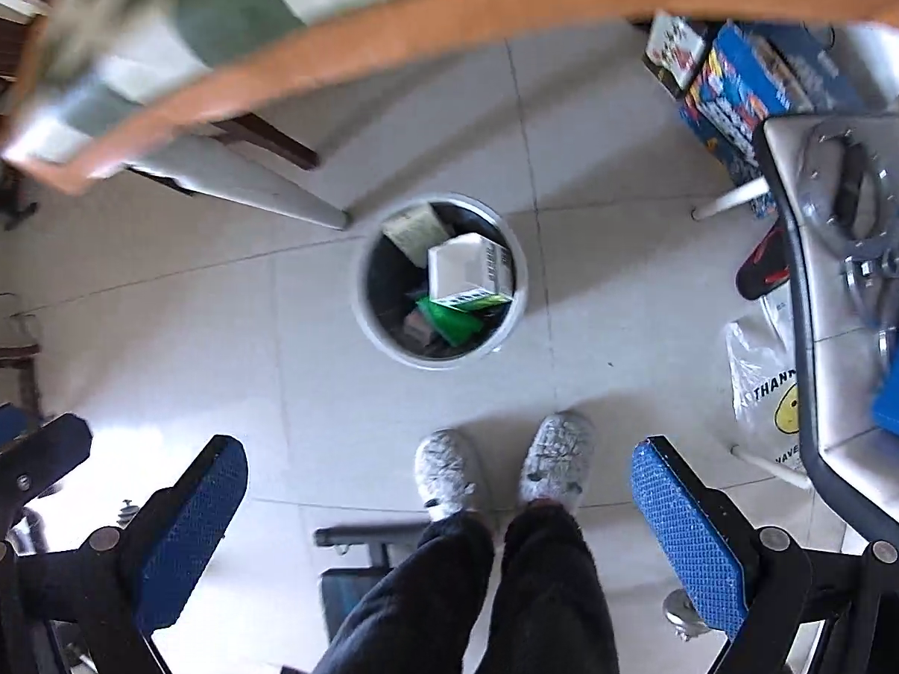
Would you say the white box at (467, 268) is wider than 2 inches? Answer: Yes
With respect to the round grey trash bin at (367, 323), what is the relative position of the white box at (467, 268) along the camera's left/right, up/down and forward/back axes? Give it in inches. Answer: 5.6 inches to the right, 3.0 inches up, 2.3 inches back
